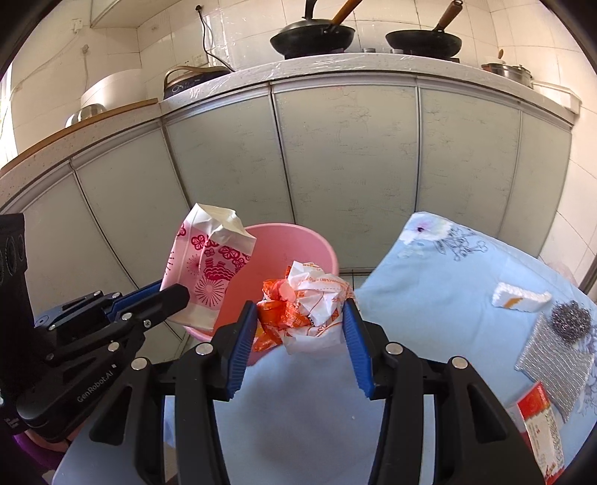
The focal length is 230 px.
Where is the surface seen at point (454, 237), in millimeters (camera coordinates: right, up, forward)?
(223, 13, 277)

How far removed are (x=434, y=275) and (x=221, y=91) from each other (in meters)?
0.66

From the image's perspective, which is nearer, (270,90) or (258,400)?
(258,400)

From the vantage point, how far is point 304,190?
693mm

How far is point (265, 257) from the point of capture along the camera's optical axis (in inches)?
16.00

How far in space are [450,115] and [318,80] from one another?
0.38 meters

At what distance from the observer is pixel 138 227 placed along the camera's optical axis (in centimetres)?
53.8

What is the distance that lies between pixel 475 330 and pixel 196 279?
0.27 m

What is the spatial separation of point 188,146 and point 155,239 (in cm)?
31.8

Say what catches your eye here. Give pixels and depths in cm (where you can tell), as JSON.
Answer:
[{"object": "pink bin", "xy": [299, 246], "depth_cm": 37.3}, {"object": "white sponge", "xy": [521, 300]}, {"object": "steel scourer", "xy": [571, 321]}, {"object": "blue flowered tablecloth", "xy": [429, 299], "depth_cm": 22.4}, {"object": "silver cloth", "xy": [556, 362]}]

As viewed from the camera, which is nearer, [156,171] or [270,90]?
[270,90]

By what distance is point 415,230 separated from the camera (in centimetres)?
32.1

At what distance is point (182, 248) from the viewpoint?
14.5 cm

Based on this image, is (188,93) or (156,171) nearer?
(188,93)

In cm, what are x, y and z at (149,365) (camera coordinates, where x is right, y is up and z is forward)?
(-5.7, -4.5, 6.4)

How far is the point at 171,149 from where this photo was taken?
2.115 feet

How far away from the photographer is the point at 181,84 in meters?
0.60

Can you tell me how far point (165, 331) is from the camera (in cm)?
61.3
